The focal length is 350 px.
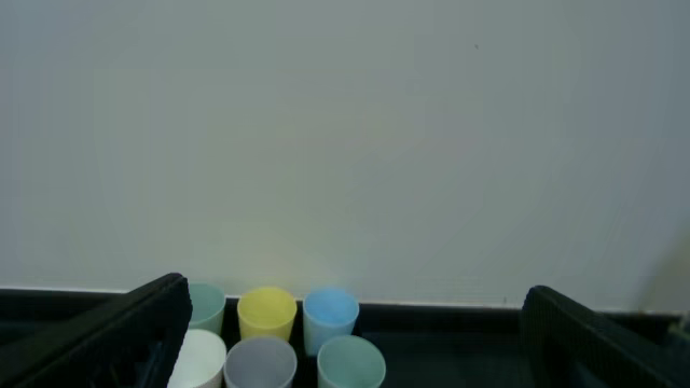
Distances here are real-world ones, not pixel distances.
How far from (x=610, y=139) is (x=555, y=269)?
212 millimetres

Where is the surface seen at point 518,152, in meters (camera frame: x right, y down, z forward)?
(0.245, -0.057, 0.471)

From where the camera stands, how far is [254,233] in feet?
1.603

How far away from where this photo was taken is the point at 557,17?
41.4cm

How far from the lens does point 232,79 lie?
41.4 cm

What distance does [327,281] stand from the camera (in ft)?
1.734

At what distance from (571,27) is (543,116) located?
10.8 centimetres

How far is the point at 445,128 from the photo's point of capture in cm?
45.0

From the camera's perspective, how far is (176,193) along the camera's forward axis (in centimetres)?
46.2

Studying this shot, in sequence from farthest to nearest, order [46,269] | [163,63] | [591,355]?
[46,269]
[163,63]
[591,355]

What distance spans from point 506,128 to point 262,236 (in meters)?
0.360

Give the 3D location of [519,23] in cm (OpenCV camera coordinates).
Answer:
(21.7, -20.5, 41.3)

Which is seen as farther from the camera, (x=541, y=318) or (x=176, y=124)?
(x=176, y=124)

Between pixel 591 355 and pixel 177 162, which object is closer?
pixel 591 355

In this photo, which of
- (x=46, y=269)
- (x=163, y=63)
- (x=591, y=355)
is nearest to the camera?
(x=591, y=355)

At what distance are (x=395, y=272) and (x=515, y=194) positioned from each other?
0.206 metres

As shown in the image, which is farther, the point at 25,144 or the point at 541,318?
the point at 25,144

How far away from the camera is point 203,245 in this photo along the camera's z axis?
493 millimetres

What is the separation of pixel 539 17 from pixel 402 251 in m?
0.343

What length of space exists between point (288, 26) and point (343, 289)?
370 millimetres

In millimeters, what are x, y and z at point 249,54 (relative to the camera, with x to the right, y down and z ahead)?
(-102, -164, 405)

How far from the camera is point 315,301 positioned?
494 mm

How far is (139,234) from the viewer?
48.4 centimetres
